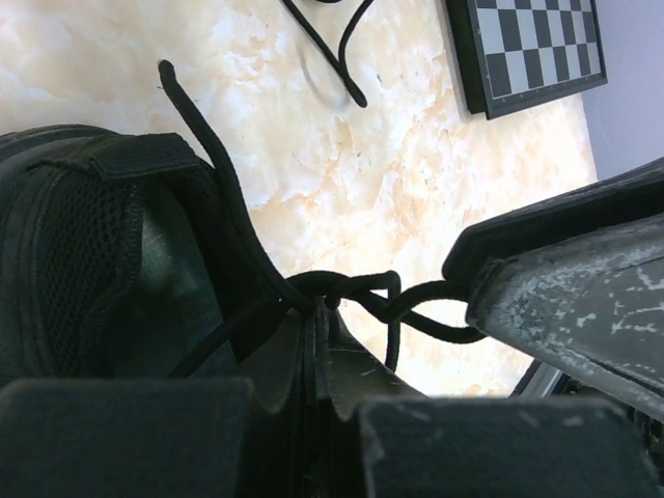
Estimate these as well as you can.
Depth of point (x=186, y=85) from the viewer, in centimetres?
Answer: About 21.1 cm.
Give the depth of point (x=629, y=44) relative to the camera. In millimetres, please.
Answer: About 562 mm.
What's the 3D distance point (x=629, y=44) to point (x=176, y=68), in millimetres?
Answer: About 588 mm.
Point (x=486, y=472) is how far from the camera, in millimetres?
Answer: About 30 mm.
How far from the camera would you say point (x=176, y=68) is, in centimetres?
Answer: About 20.8 cm.
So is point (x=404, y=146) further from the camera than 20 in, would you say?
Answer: No.
